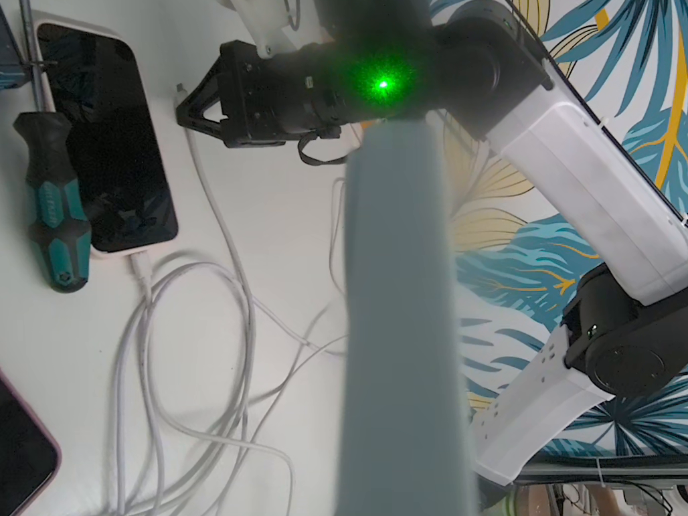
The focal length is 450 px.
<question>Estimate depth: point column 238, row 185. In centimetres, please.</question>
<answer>Depth: 44.7 centimetres.</answer>
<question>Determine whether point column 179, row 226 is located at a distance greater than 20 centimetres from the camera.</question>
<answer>Yep.</answer>
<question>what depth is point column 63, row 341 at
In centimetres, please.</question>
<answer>Looks like 29.8 centimetres.</answer>
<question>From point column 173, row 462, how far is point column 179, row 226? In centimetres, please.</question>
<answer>It's about 16.5 centimetres.</answer>
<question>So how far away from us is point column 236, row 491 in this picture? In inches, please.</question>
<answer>About 15.3 inches.</answer>
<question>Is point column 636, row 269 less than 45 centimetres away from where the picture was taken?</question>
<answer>Yep.</answer>
